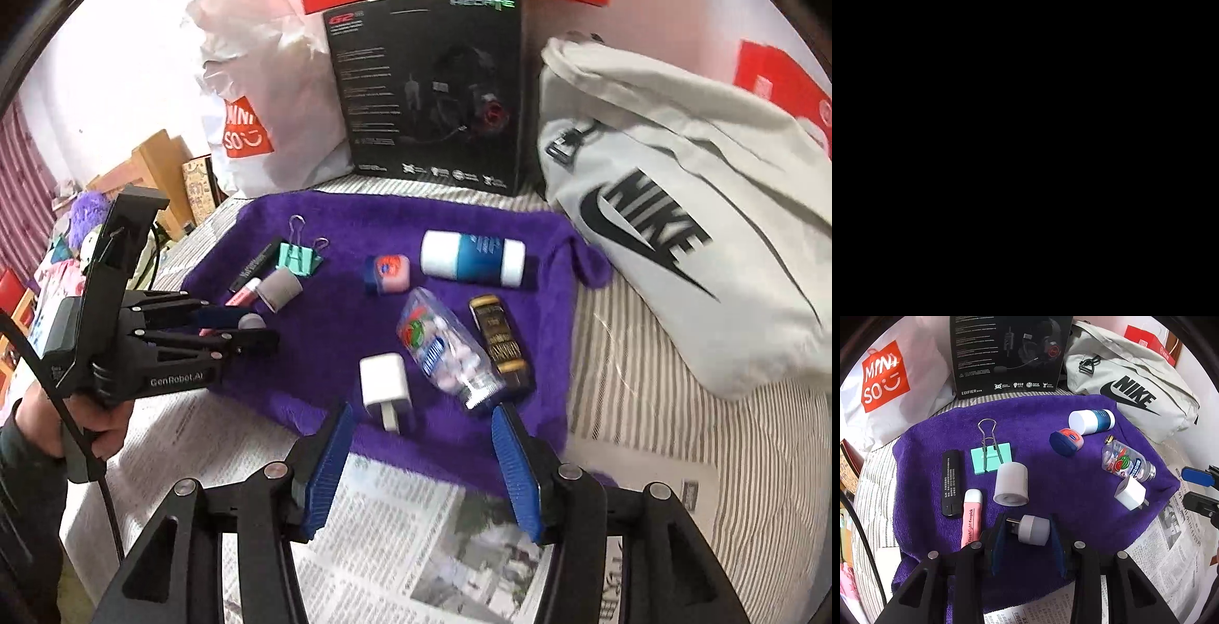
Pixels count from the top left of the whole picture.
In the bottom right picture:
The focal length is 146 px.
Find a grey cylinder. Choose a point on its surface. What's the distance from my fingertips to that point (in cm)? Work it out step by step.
Where the fingertips would meet: at (1026, 518), depth ≈ 13.1 cm
Grey cylinder: at (1011, 484), depth ≈ 11.6 cm
Forward = object depth - fingertip depth = 11.6 - 13.1 = -1.5 cm
Right of the fingertips ≈ -1.3 cm
Down from the fingertips ≈ -3.2 cm
Straight-line distance = √(forward² + right² + down²) = √((-1.5)² + (-1.3)² + (-3.2)²) = 3.8 cm
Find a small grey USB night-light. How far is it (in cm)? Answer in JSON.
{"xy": [1029, 529], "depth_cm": 10.4}
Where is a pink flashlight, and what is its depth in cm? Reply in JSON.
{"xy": [971, 515], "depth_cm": 11.5}
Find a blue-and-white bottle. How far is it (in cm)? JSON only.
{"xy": [1091, 422], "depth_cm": 17.1}
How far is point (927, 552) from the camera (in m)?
0.088
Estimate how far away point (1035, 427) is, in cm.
19.3
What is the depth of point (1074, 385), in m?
0.267
